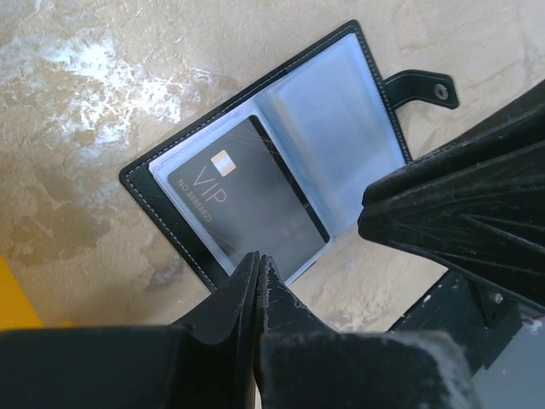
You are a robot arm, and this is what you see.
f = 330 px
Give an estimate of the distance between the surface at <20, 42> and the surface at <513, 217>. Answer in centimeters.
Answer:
about 18.3 centimeters
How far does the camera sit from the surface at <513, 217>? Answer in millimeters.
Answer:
about 96 millimeters
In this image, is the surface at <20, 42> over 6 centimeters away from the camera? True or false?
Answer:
true
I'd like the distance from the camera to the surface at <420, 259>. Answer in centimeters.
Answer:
about 25.6 centimeters
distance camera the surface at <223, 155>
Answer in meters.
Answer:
about 0.159 meters
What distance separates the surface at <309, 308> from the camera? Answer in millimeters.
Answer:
about 212 millimeters
